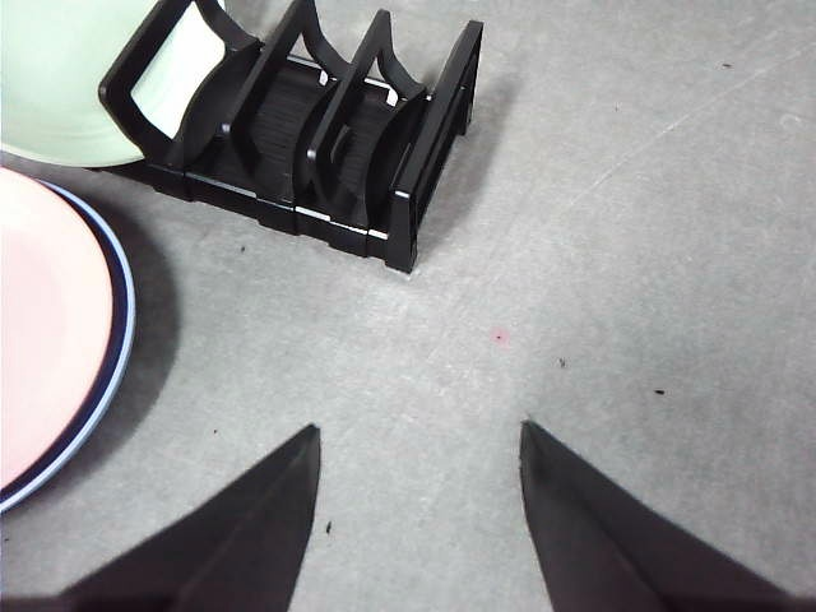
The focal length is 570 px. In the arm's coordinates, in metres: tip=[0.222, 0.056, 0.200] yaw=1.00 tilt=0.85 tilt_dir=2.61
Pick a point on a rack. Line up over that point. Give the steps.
Rack: at (320, 142)
Spot straight below the gripper: (431, 533)
Offset right in the image ≈ -0.051 m
Offset up in the image ≈ 0.163 m
Image right, in the arm's axes = (cos(yaw), sin(yaw)) = (cos(1.00), sin(1.00)) = (0.540, 0.841)
Image up, in the arm's axes = (-sin(yaw), cos(yaw)) = (-0.841, 0.540)
Move = offset right · image right + offset up · image up = -0.051 · (0.540, 0.841) + 0.163 · (-0.841, 0.540) = (-0.165, 0.045) m
Target = tip + move = (0.222, 0.056) + (-0.165, 0.045) = (0.057, 0.101) m
Length of the move = √((-0.165)² + 0.045²) = 0.171 m
Lined up before the move (within 0.02 m)? 0.171 ≥ 0.02, so no
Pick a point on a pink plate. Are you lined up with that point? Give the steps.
Pink plate: at (45, 332)
Spot straight below the gripper: (431, 533)
Offset right in the image ≈ -0.212 m
Offset up in the image ≈ 0.100 m
Image right, in the arm's axes = (cos(yaw), sin(yaw)) = (cos(1.00), sin(1.00)) = (0.540, 0.841)
Image up, in the arm's axes = (-sin(yaw), cos(yaw)) = (-0.841, 0.540)
Move = offset right · image right + offset up · image up = -0.212 · (0.540, 0.841) + 0.100 · (-0.841, 0.540) = (-0.199, -0.124) m
Target = tip + move = (0.222, 0.056) + (-0.199, -0.124) = (0.023, -0.068) m
Length of the move = √((-0.199)² + (-0.124)²) = 0.234 m
Lined up (within 0.02 m)? 0.234 ≥ 0.02, so no
